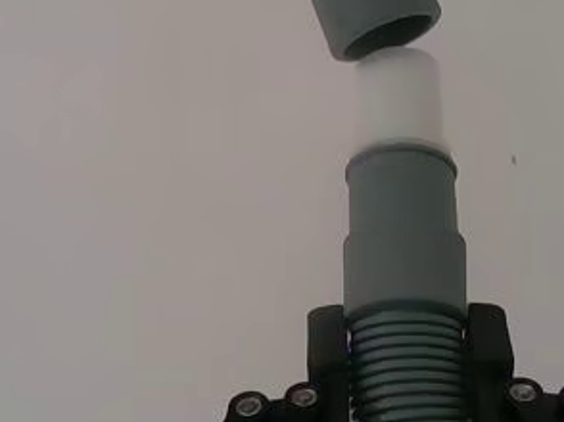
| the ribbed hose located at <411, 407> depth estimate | 14.0 centimetres. |
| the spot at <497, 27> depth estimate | 25.8 centimetres. |
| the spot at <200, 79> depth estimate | 35.3 centimetres. |
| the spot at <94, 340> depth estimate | 38.9 centimetres. |
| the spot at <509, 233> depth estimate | 26.0 centimetres. |
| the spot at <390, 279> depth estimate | 15.1 centimetres. |
